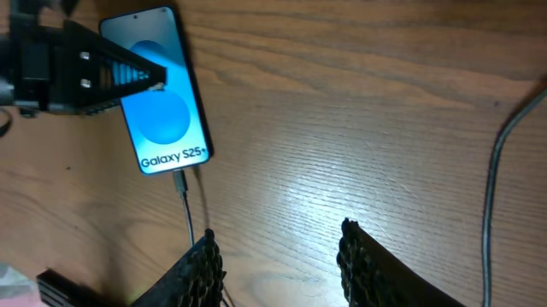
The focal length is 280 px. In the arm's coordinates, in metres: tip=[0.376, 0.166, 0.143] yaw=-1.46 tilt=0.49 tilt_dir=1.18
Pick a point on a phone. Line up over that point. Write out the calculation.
Phone: at (167, 111)
Where the gripper would land: (349, 161)
Gap right in the picture ≈ -0.173 m
Gap up in the picture ≈ 0.037 m
Picture right, in the arm's axes = (cos(yaw), sin(yaw)) = (cos(-1.46), sin(-1.46)) = (0.111, -0.994)
Picture up, in the arm's axes = (-sin(yaw), cos(yaw)) = (0.994, 0.111)
Move = gap right × picture right + gap up × picture up = -0.173 × (0.111, -0.994) + 0.037 × (0.994, 0.111) = (0.018, 0.176) m
Goal = tip + move = (0.376, 0.166) + (0.018, 0.176) = (0.394, 0.342) m
Length of the move = √(0.018² + 0.176²) = 0.177 m
Lined up already (within 0.02 m)? 0.177 ≥ 0.02, so no
